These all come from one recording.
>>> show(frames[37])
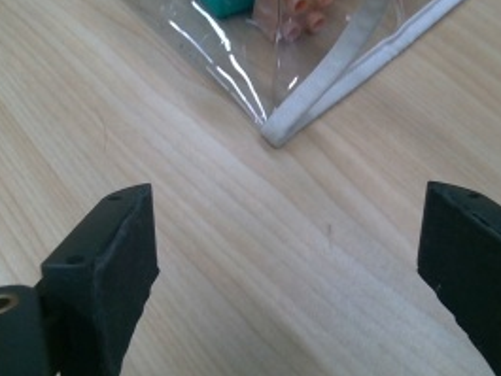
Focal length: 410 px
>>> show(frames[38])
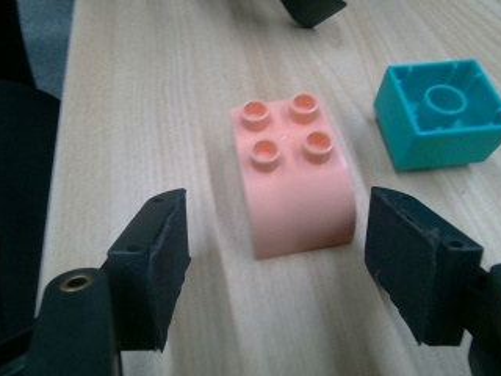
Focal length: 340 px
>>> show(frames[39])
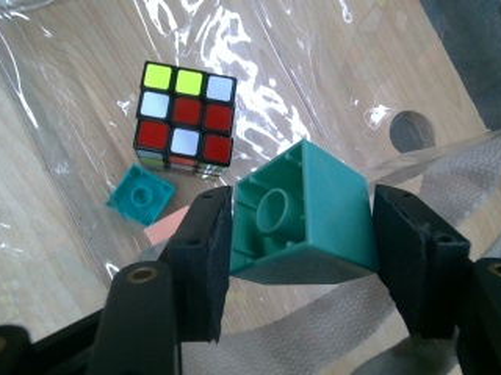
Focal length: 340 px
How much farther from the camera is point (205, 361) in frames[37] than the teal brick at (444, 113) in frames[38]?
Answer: 26 mm
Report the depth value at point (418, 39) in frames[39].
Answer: 321 mm
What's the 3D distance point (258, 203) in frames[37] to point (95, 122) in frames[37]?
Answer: 76 mm
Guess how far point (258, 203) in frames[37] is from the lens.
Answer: 162 mm
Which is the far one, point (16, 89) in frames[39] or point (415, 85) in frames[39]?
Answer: point (415, 85) in frames[39]
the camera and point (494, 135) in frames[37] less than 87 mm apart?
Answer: no
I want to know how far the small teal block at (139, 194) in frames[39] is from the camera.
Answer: 243 mm
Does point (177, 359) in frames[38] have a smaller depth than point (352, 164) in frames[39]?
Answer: yes
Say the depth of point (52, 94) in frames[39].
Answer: 247 mm
